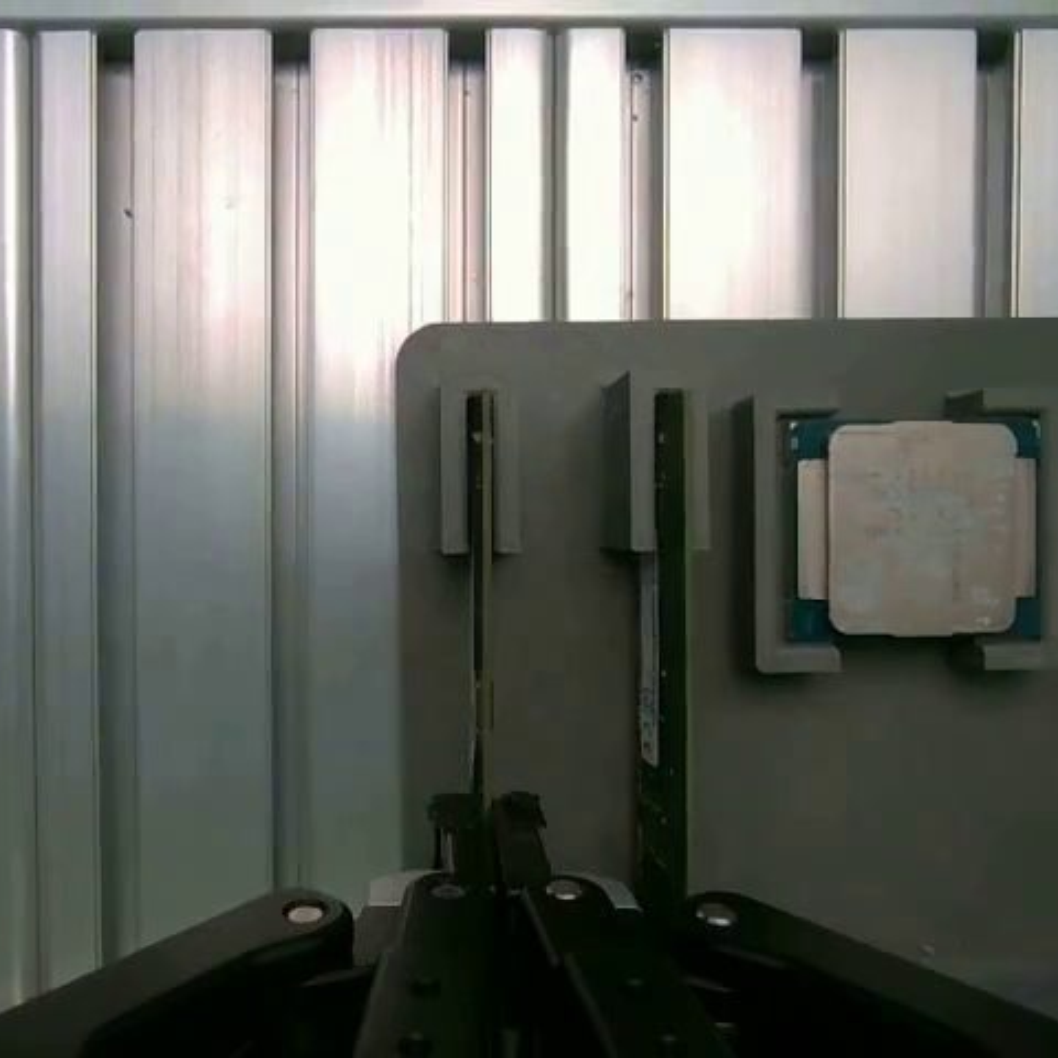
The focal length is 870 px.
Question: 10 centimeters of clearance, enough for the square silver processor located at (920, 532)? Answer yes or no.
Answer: yes

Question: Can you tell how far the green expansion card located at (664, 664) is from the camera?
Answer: Approximately 16.9 centimeters.

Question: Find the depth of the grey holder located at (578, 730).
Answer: Roughly 18.8 centimeters from the viewpoint.

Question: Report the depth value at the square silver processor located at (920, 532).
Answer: Somewhere near 17.4 centimeters.

